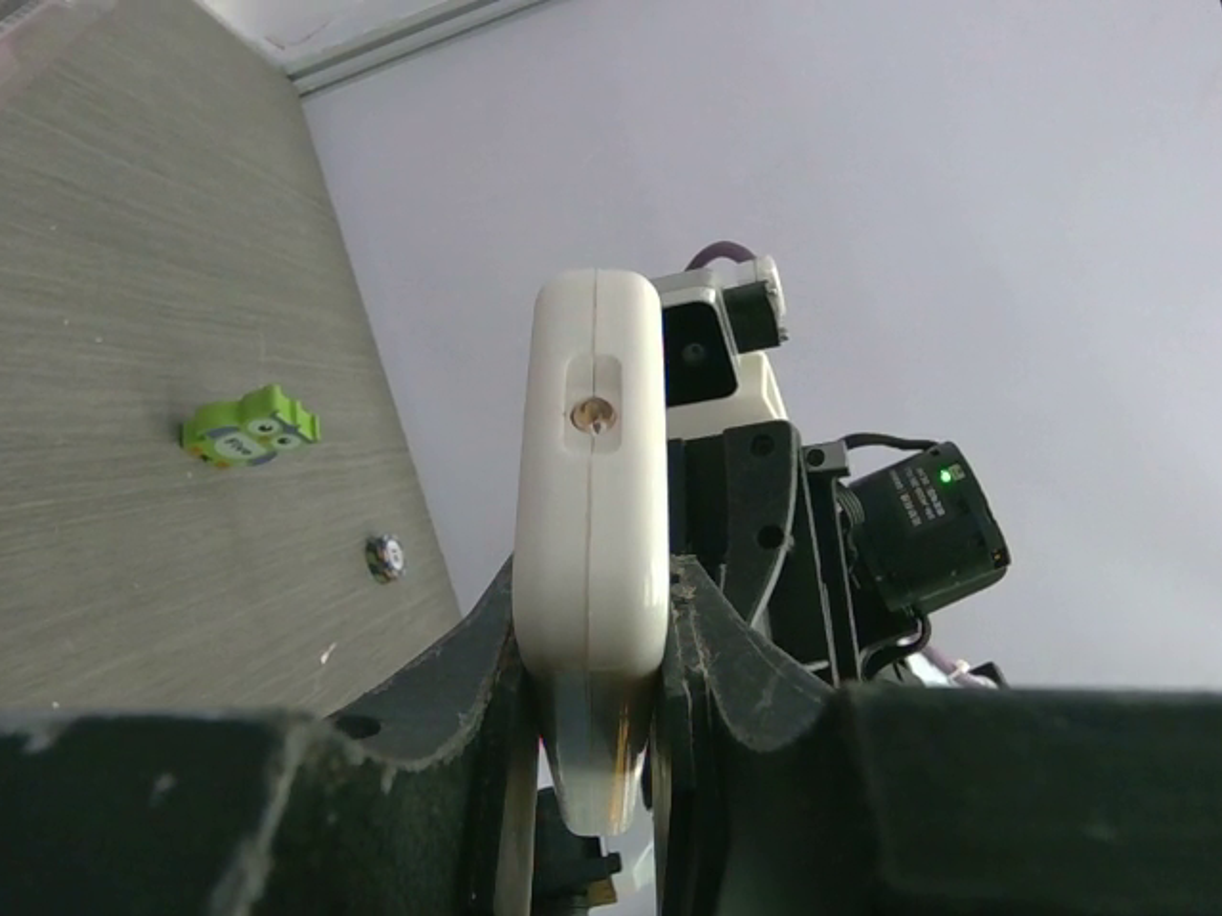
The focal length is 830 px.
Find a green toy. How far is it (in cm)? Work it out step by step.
Location: (255, 429)
Opposite edges: (186, 450), (306, 411)
Apparent size = √((306 - 186)² + (450 - 411)²) = 126 px
True size ≈ 7.6 cm
Distance = focal length × true size / apparent size = 830 × 7.6 / 126 = 50.1 cm
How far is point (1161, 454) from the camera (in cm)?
82.5
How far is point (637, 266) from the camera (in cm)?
87.1
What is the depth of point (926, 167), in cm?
83.9
